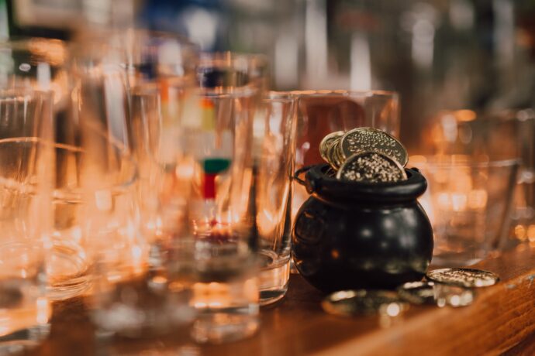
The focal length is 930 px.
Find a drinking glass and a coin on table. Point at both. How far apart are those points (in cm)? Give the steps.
Drinking glass: pixel (222, 200), depth ≈ 39.0 cm
Coin on table: pixel (362, 302), depth ≈ 40.0 cm
Offset across the image ≈ 7.5 cm
Depth offset = 40.0 - 39.0 = 1.0 cm
Distance = sqrt(offset across the image^2 + depth offset^2) = sqrt(7.5^2 + 1.0^2) = 7.6 cm
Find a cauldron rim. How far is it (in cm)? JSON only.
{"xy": [364, 189], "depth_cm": 41.4}
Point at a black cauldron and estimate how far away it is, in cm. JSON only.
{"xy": [361, 232], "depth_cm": 41.5}
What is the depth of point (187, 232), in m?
0.372
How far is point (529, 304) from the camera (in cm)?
44.5
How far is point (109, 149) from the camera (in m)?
0.417
